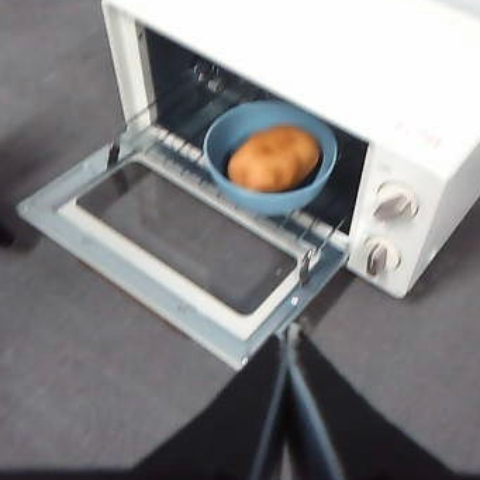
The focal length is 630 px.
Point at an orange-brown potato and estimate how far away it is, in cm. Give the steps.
Location: (273, 158)
Edges: (230, 159), (320, 159)
Apparent size = 320 - 230 = 90 px
Physical size ≈ 8.3 cm
Distance = focal length * physical size / apparent size = 630 * 8.3 / 90 = 58.1 cm
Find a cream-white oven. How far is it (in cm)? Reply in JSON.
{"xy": [324, 102], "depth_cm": 50.9}
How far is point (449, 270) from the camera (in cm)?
67.1
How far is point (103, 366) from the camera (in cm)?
57.3
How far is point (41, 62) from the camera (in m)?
0.820
